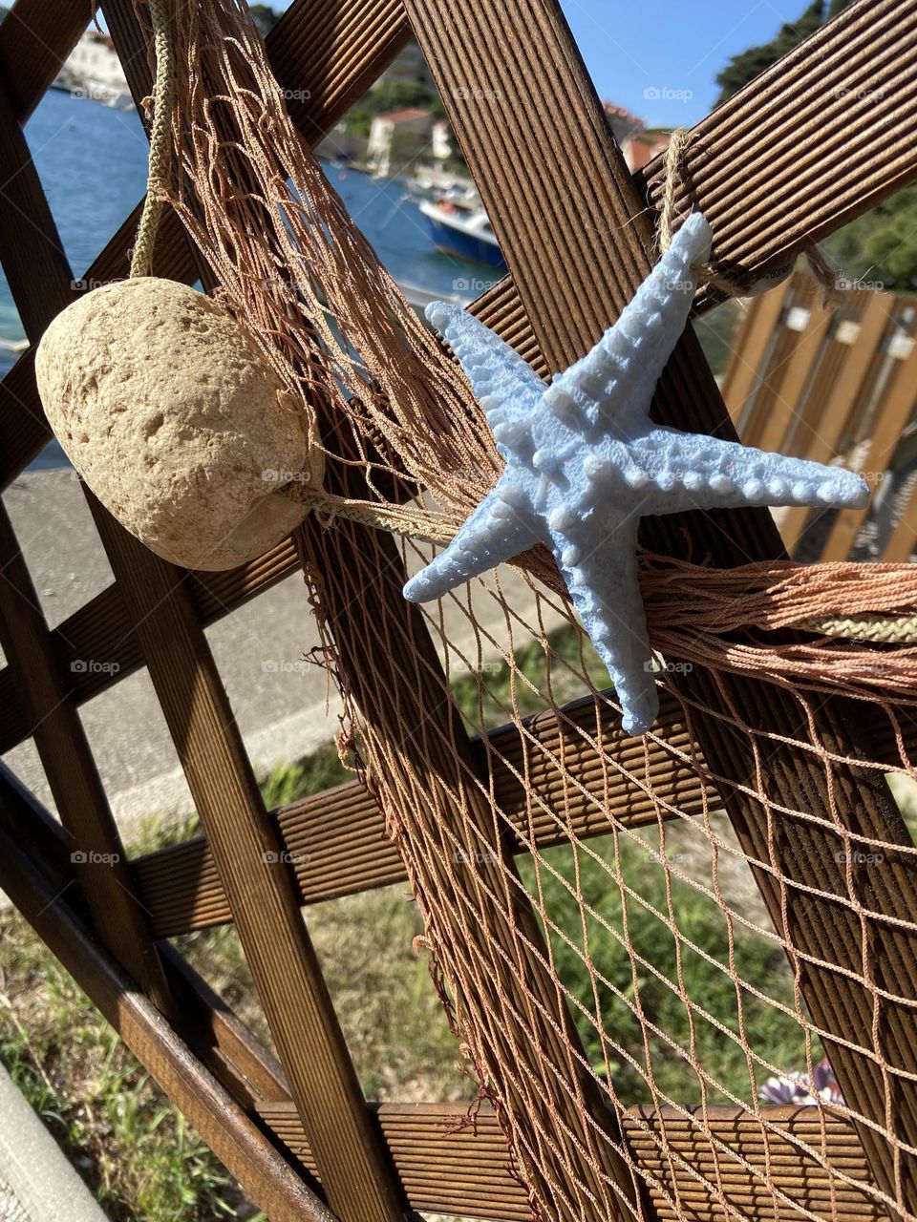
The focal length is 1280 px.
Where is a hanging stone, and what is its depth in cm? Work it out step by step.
Position in the image: (175, 420)
Edge pixels: (77, 301), (275, 542)
Size in the image = sqrt((275 - 77)^2 + (542 - 301)^2) = 312 px
Physical size: about 9.0 cm
Depth = focal length * physical size / size in the image = 1280 * 9.0 / 312 = 36.9 cm
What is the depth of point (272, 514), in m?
0.381
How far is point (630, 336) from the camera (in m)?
0.305
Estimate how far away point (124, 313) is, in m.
0.367
